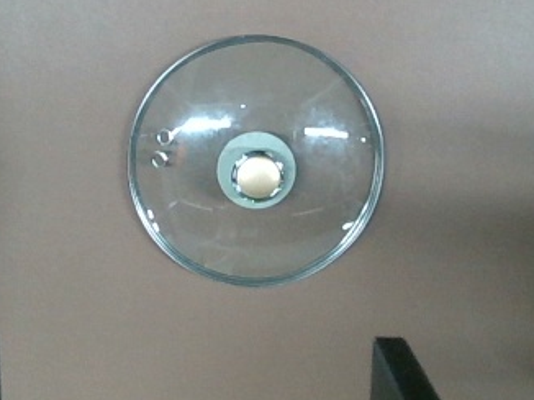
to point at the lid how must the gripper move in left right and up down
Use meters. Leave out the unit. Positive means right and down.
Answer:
(+0.035, -0.004)
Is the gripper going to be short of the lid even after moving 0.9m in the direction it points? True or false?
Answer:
False.
